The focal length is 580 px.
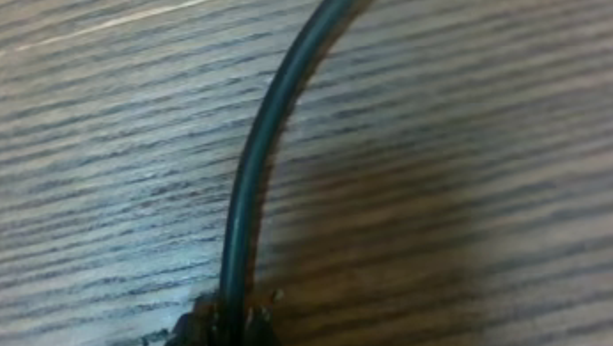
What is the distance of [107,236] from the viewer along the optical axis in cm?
10.2

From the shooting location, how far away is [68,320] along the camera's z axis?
101 millimetres

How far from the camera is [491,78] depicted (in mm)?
106

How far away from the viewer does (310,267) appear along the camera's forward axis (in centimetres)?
10.3

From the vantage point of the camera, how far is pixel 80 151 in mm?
103

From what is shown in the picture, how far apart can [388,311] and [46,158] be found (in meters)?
0.067

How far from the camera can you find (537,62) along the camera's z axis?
4.19 inches

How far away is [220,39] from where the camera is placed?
105mm

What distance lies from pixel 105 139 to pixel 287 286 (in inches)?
1.68

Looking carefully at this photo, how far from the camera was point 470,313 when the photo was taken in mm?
103

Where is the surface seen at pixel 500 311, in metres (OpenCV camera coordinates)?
(0.032, 0.023, 0.103)

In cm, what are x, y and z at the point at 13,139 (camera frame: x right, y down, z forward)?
(-5.5, -0.6, 10.3)

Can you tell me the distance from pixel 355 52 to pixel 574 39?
1.53 inches

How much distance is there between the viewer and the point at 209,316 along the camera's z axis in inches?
3.87

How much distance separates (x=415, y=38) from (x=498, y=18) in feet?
0.050

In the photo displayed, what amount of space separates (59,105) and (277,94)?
0.041 metres

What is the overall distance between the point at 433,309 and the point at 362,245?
1.6 cm

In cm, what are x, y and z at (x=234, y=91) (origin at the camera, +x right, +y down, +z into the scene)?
(-1.3, -1.5, 10.5)
